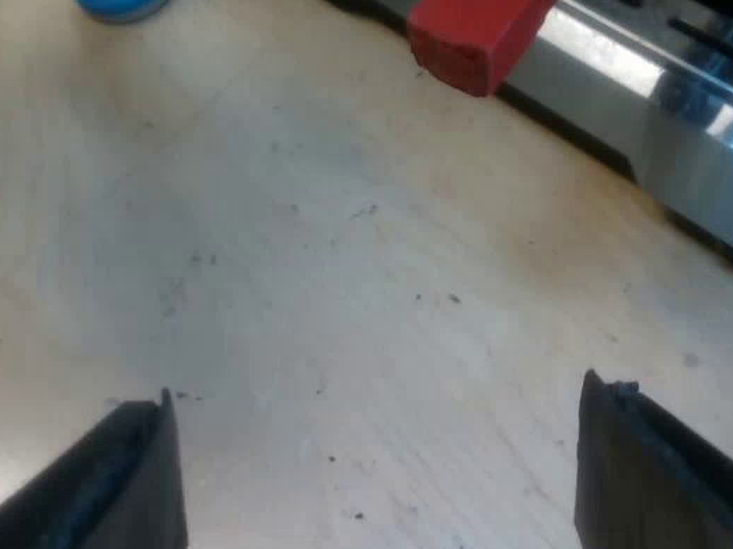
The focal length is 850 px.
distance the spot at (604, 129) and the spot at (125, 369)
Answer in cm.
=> 19.7 centimeters
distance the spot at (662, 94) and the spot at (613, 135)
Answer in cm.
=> 2.5 centimeters
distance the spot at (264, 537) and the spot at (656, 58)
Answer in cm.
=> 20.7 centimeters
